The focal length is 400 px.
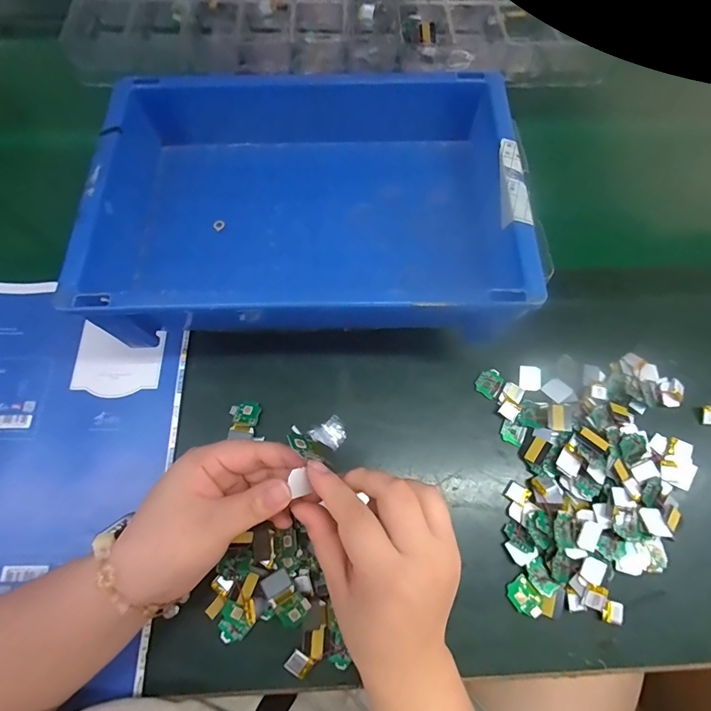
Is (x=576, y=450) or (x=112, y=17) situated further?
(x=112, y=17)

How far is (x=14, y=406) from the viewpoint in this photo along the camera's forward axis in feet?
1.129

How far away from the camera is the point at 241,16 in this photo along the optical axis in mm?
427

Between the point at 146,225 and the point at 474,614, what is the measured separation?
1.309ft

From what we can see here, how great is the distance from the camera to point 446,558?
0.756 feet

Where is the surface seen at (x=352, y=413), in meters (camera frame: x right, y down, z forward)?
(-0.003, 0.051, 0.352)

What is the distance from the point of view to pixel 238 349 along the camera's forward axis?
0.371m

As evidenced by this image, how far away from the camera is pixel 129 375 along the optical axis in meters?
0.357

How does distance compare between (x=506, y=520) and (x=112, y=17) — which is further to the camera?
(x=112, y=17)

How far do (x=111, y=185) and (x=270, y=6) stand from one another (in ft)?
1.035

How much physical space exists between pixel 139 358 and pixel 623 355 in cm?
43.6

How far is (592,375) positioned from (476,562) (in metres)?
0.189

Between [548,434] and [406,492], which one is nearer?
[406,492]

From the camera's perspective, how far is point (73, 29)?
0.407 metres

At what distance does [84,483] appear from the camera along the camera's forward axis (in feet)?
1.105

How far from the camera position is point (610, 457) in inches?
12.76

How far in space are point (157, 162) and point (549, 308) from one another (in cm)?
38.3

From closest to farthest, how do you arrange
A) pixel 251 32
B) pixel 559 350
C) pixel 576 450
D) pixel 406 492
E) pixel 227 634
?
pixel 406 492
pixel 227 634
pixel 576 450
pixel 559 350
pixel 251 32

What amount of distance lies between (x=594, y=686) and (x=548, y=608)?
138 mm

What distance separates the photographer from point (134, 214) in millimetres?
315

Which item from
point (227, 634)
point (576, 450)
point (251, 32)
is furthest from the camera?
point (251, 32)

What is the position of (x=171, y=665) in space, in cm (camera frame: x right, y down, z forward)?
(-13.6, 22.8, 29.6)

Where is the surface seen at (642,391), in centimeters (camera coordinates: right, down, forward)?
(24.8, 3.1, 34.7)
